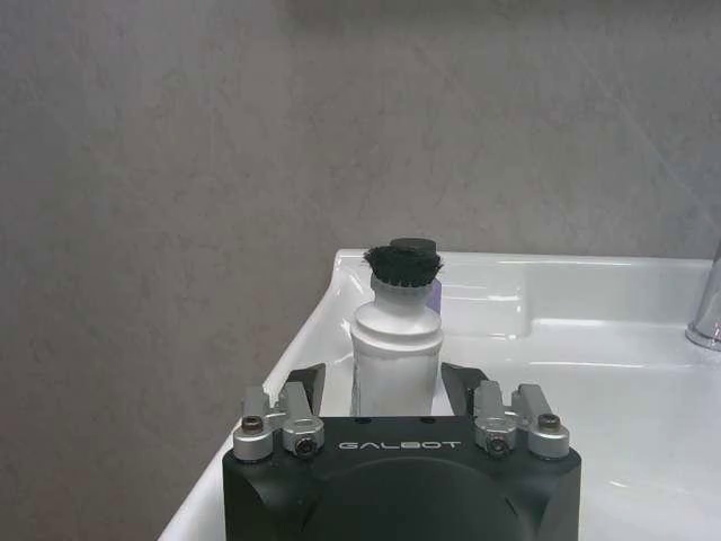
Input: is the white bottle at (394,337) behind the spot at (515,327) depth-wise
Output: no
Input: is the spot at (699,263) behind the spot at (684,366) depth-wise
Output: yes
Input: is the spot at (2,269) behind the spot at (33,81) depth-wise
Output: yes
